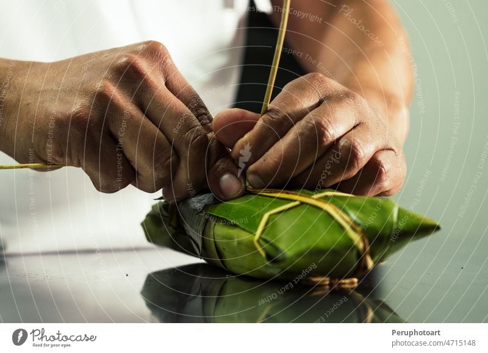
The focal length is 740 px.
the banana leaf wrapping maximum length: 7.1 in.
